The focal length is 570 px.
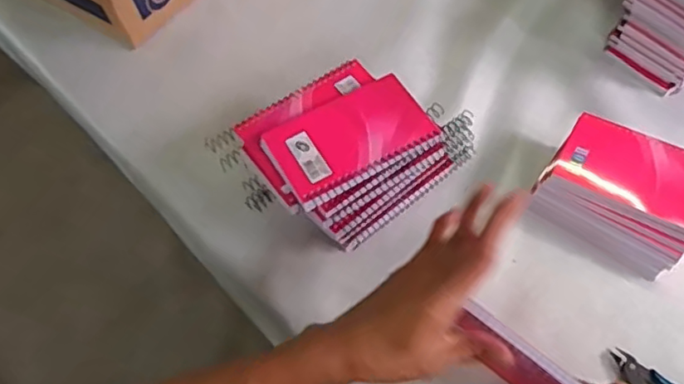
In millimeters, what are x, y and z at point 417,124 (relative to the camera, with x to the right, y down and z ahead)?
(64, -56, 482)

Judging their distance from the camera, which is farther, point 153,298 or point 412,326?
point 153,298

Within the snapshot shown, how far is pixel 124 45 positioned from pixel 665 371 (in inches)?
25.42

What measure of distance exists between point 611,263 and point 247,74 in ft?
1.380

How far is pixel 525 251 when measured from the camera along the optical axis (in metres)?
0.503

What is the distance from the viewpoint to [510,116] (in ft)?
1.951

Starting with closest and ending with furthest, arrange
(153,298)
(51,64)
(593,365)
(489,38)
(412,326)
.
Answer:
(412,326)
(593,365)
(489,38)
(51,64)
(153,298)

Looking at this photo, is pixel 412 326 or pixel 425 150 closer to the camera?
pixel 412 326

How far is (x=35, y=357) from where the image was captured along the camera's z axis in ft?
4.893

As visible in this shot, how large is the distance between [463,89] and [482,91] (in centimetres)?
2.0

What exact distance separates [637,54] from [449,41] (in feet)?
0.658

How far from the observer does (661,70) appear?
23.09 inches

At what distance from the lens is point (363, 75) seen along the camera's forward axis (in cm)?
53.0

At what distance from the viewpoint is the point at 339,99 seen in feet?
1.679

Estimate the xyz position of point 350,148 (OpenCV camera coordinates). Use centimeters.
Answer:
(0.8, -3.6, 47.9)

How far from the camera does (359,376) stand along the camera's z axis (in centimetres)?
36.8

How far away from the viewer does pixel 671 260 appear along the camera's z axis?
463 millimetres

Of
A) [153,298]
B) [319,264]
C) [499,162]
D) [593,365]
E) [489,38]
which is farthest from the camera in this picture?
[153,298]

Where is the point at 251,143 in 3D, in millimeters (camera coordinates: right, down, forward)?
(-78, -41, 501)

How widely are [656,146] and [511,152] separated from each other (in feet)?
0.447

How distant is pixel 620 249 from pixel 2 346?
1527mm

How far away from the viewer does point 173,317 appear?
1.529m

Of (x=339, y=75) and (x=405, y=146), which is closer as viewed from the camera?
(x=405, y=146)
